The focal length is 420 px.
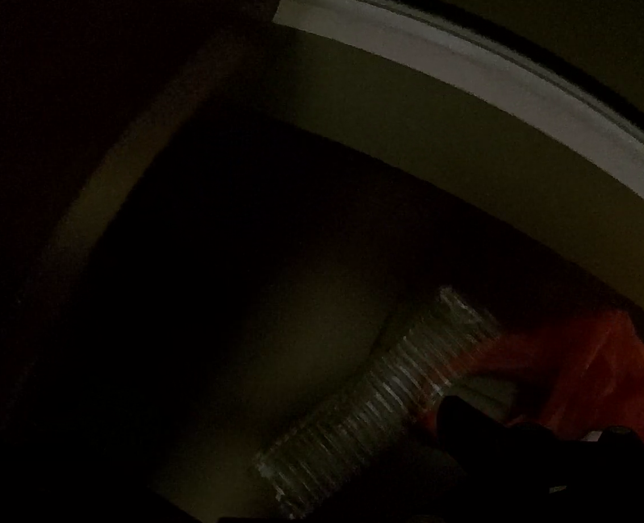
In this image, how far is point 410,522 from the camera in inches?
2.27

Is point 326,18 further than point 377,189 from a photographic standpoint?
No

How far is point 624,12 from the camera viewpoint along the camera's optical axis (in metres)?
0.129

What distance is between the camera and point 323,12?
0.611 ft

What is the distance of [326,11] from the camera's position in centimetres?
18.6

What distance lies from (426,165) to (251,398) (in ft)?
0.547

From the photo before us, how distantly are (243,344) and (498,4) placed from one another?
0.225 meters

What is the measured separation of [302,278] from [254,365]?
0.058 metres

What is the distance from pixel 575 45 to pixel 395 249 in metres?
0.157

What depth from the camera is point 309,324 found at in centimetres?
24.3

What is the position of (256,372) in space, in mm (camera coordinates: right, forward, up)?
(-37, 235, -63)

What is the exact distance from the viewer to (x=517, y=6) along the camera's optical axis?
15.7 cm

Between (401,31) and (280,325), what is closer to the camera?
(401,31)

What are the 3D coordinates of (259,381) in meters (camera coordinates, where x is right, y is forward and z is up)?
(-0.036, 0.234, -0.068)

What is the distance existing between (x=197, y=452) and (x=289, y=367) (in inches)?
2.91

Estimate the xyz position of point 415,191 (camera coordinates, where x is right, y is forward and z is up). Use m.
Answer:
(0.059, 0.263, 0.045)

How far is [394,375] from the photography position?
232mm

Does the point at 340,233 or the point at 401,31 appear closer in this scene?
the point at 401,31

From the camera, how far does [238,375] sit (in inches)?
9.22

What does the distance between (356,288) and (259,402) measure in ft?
0.284

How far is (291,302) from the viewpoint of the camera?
246 mm
